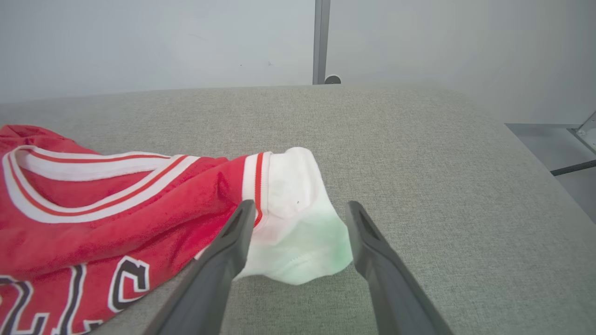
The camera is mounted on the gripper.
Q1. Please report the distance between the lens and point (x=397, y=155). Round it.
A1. 0.23 m.

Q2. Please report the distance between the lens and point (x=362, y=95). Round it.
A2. 0.32 m.

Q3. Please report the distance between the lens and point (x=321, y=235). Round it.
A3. 0.13 m.

